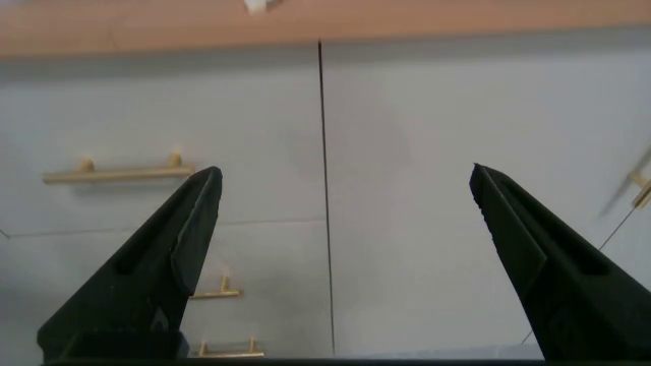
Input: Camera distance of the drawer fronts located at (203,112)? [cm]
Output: 33 centimeters
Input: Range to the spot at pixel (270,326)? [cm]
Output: 70 centimeters
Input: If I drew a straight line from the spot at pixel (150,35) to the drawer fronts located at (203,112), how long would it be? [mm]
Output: 84 millimeters
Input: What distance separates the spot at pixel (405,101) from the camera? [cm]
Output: 34 centimeters
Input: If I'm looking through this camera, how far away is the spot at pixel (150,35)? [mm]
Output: 263 millimeters
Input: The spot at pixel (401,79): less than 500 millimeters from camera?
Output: Yes
